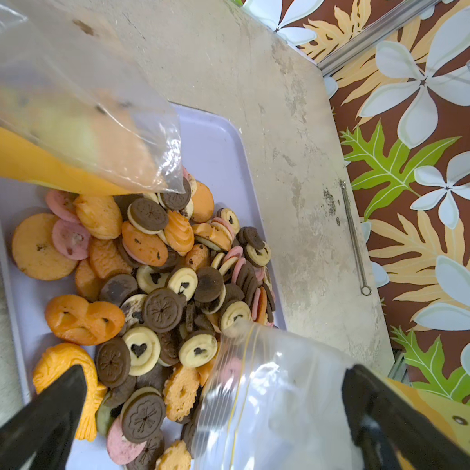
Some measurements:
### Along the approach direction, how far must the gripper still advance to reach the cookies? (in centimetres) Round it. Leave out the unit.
9

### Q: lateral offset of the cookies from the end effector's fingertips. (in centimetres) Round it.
4 left

